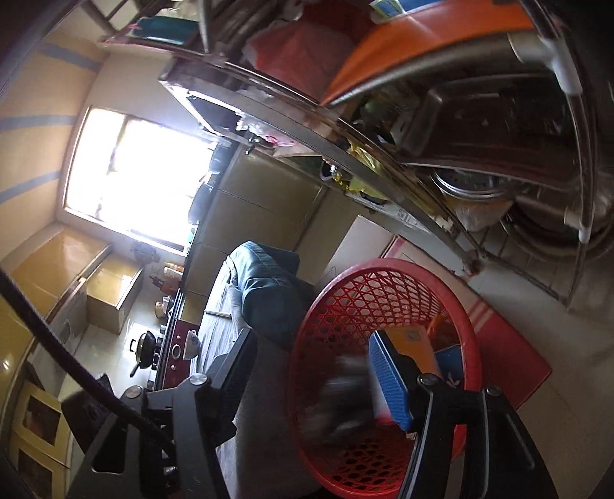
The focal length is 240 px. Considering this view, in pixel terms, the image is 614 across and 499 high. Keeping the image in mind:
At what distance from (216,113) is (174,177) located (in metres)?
1.614

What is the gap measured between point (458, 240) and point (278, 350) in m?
0.559

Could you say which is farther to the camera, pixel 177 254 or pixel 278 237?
pixel 177 254

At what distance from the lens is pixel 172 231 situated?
2.118 meters

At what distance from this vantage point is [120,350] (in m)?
1.426

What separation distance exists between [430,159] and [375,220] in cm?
90.8

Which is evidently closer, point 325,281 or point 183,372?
point 325,281

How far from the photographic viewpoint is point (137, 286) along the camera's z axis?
6.364ft

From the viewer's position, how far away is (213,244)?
165.4 cm

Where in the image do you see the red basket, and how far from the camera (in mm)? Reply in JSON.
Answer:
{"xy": [388, 292], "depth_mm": 265}

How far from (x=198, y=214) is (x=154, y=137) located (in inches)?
41.27

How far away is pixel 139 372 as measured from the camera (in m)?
1.391

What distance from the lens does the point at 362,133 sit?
1.051ft

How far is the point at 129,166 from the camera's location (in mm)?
1627

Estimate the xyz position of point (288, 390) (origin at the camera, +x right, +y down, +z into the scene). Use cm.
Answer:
(-2.9, 15.7, 28.2)

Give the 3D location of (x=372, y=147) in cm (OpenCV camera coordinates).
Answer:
(10.2, -20.2, 34.1)

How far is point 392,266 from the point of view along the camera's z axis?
0.209 m
